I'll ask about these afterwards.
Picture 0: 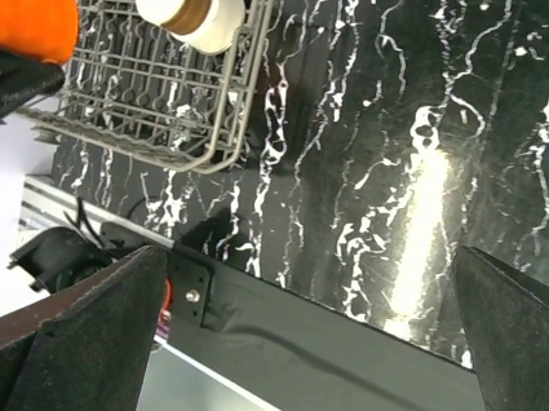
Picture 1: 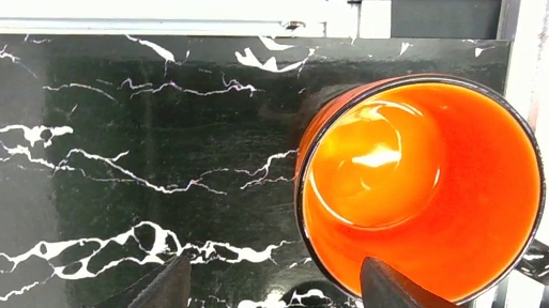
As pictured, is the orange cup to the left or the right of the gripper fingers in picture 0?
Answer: left
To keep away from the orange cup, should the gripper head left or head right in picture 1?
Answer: left
